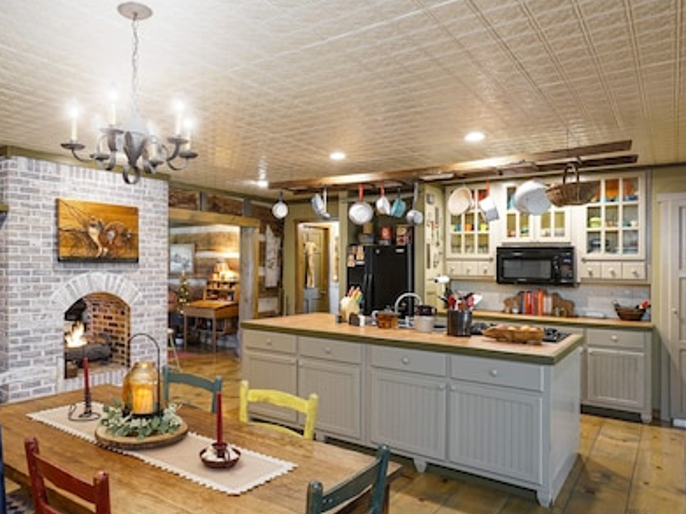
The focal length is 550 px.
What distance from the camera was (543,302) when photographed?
6000mm

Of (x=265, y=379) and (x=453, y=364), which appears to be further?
(x=265, y=379)

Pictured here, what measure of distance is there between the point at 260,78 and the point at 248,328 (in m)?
2.38

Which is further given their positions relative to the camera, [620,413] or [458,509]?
[620,413]

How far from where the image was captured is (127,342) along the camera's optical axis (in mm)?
5247

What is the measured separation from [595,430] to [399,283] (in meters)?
2.40

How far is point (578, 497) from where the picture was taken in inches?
139

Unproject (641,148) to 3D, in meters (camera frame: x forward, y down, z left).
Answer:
(4.69, -0.87, -2.34)

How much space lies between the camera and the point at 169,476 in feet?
5.96

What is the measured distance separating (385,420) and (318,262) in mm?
5071

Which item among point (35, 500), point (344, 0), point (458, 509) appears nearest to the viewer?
point (35, 500)

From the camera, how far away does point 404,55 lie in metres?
2.58

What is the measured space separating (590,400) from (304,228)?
14.7 ft

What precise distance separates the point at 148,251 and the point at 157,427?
3.55 metres

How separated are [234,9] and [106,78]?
1.07m

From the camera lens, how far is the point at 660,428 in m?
5.10

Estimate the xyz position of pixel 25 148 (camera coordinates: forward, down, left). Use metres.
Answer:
(4.28, -0.92, 2.68)

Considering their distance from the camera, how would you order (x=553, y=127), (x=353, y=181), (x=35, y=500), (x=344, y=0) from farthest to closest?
(x=353, y=181) → (x=553, y=127) → (x=344, y=0) → (x=35, y=500)

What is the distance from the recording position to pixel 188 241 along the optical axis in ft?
31.0

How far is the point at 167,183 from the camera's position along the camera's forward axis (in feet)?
18.5

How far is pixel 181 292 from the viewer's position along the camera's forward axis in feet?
28.6

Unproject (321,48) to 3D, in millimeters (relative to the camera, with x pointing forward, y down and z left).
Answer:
(2465, -943, 104)

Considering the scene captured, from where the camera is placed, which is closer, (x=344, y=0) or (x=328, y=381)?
(x=344, y=0)
